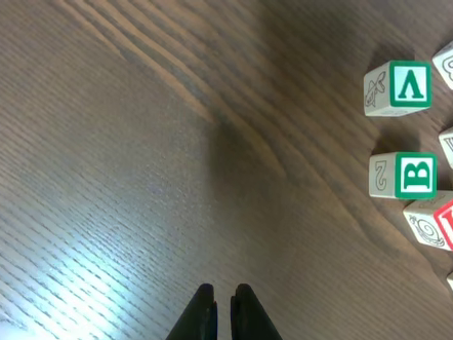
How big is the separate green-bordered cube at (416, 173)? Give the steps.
Real span ≈ 3.0 cm
Opposite edges: (416, 152), (416, 198)
Span in pixels = 198 − 152 = 46 px
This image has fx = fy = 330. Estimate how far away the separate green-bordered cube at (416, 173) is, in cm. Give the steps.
Distance = focal length × real span / span in pixels = 330 × 3.0 / 46 = 21.5 cm
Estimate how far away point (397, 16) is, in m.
0.246
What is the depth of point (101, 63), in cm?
21.9
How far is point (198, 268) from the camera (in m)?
0.230
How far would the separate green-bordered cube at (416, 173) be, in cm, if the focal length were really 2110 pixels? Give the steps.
Distance = focal length × real span / span in pixels = 2110 × 3.0 / 46 = 137.6 cm
